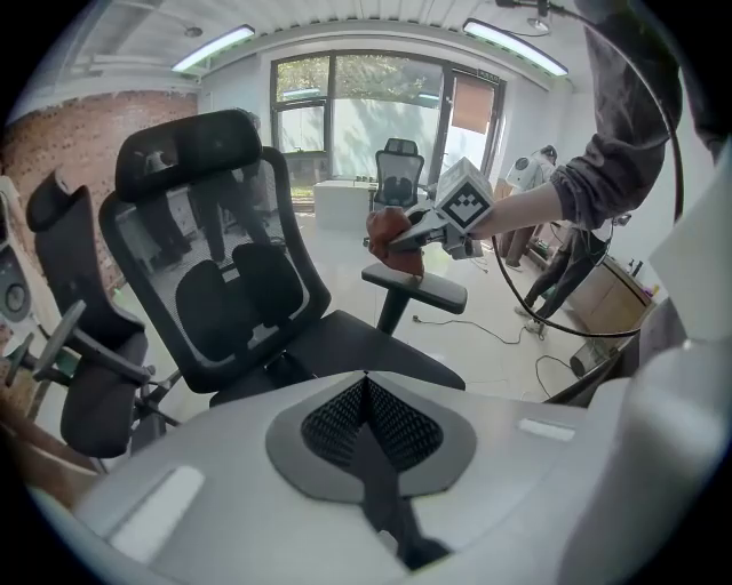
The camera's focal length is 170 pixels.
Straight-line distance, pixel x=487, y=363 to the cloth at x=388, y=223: 42 inches.
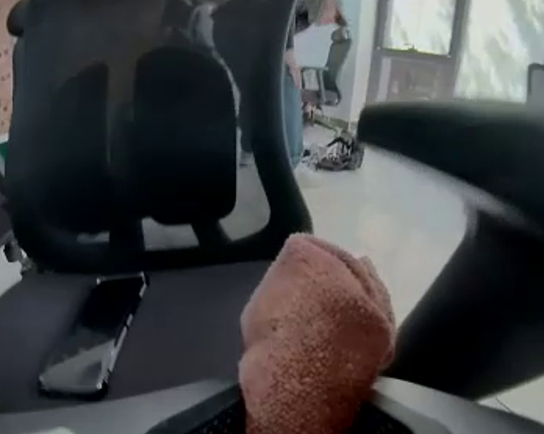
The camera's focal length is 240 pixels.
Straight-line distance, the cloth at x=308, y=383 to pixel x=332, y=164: 65 inches.
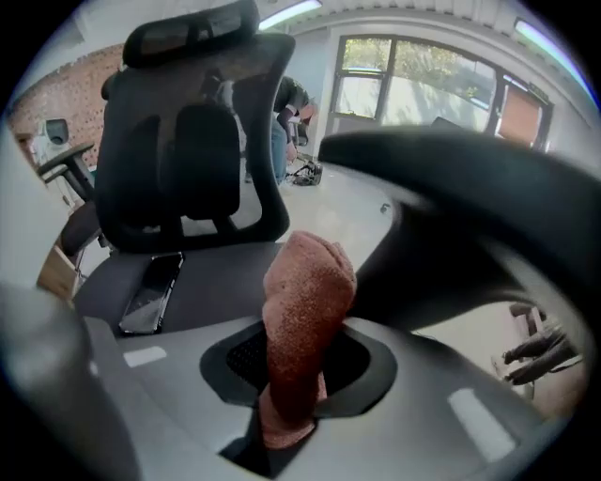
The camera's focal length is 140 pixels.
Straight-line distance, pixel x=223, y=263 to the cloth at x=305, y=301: 8 inches.
